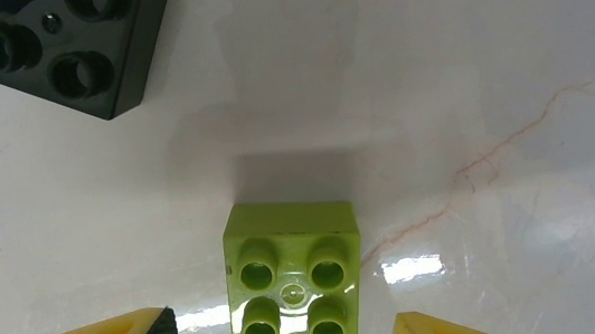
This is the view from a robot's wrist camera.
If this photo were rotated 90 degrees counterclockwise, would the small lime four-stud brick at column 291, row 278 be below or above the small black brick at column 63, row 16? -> above
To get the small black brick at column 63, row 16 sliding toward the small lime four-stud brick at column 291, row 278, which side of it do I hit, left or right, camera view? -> left
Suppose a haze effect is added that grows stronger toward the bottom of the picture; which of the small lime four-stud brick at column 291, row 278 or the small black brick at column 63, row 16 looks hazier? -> the small lime four-stud brick
